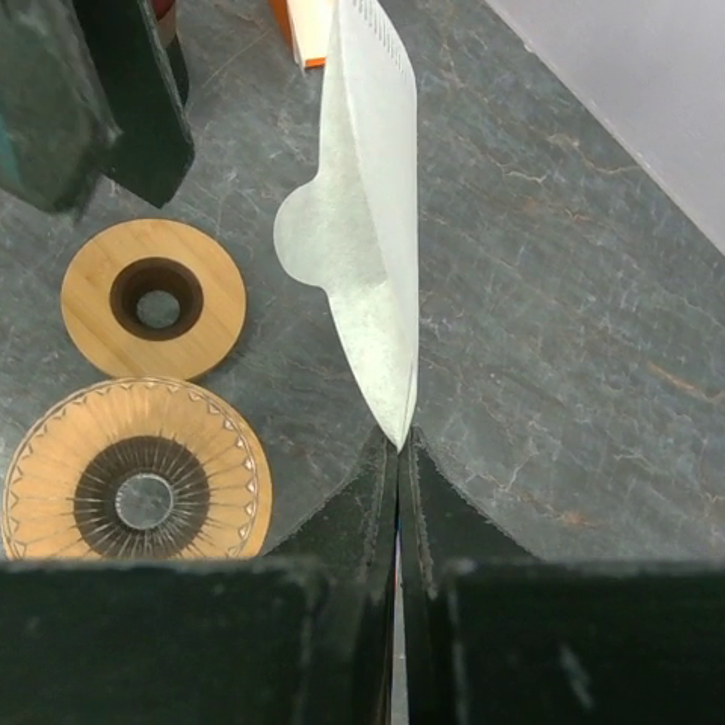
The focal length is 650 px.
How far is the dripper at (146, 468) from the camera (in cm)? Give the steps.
Physical size ≈ 11.6 cm
Endpoints: (8, 468), (269, 468)
Apparent size = 269 - 8 = 261 px
Depth = focal length · physical size / apparent size = 650 · 11.6 / 261 = 28.9 cm
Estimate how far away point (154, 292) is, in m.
0.471
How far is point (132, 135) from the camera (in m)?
0.119
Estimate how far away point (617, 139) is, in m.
0.662
